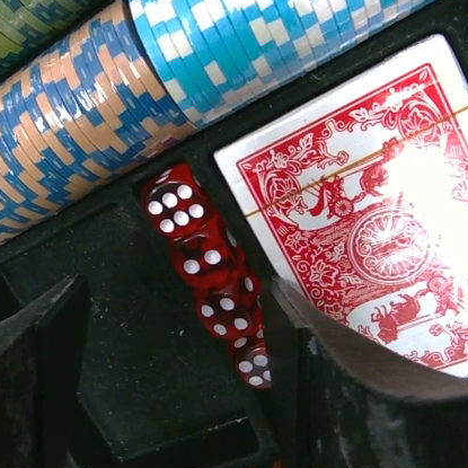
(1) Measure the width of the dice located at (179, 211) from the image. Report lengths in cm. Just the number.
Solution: 1.7
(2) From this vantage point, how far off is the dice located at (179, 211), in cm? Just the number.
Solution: 14.0
